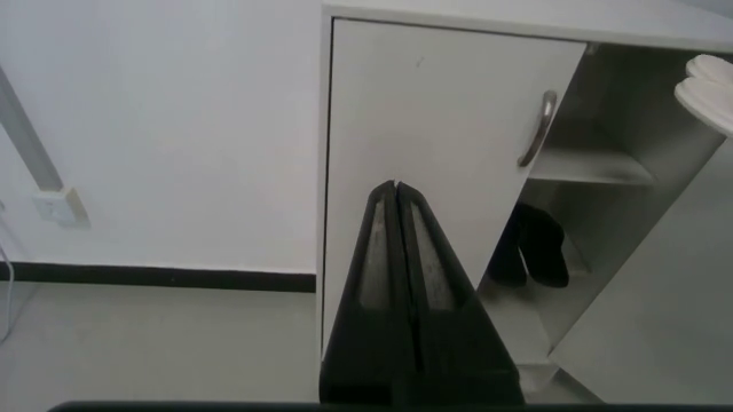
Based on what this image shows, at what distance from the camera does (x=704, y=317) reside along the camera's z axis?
0.49 meters

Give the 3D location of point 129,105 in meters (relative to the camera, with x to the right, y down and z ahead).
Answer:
(-0.382, -0.169, 0.610)

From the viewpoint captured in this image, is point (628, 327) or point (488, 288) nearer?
point (628, 327)

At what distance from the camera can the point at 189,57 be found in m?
0.56

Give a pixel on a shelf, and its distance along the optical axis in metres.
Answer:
[590, 169], 0.516 metres

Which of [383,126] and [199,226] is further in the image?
[199,226]

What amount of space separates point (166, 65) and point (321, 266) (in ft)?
1.30

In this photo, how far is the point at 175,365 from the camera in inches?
29.91

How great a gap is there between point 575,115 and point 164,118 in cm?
69.7

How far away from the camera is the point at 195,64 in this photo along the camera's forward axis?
57.1cm

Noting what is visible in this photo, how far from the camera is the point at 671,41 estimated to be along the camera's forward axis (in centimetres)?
32.5

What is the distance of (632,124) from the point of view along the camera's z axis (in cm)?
55.3

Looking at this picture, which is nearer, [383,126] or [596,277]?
[383,126]

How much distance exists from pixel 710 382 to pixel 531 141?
17.85 inches

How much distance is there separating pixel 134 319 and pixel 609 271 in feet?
3.05

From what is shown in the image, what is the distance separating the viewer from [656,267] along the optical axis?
505 millimetres

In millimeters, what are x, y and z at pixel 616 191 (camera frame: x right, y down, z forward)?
(390, -28, 574)

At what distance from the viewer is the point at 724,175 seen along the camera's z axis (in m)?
0.42
